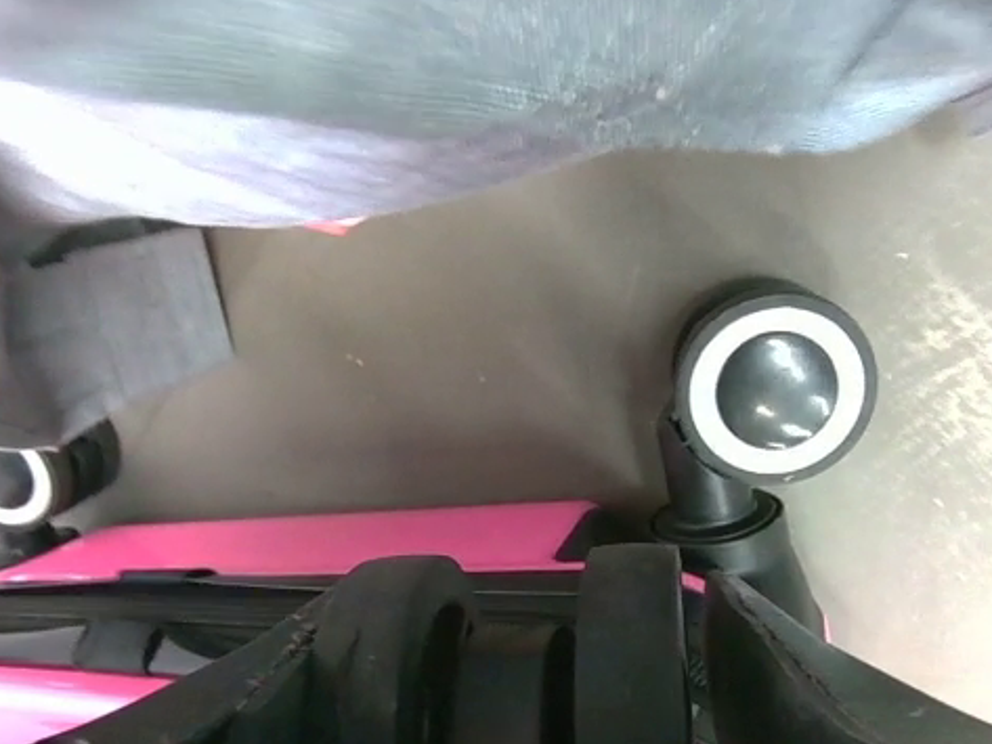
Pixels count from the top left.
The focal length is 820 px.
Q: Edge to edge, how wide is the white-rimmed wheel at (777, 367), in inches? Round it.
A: 2 inches
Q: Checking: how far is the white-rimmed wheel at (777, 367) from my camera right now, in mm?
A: 228 millimetres
